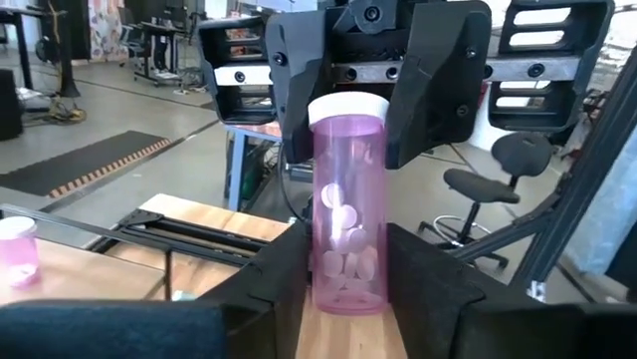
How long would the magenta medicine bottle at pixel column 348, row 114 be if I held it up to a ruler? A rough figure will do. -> 7 cm
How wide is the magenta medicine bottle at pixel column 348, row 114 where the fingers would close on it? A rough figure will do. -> 2 cm
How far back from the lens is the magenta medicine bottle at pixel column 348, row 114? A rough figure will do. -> 10 cm
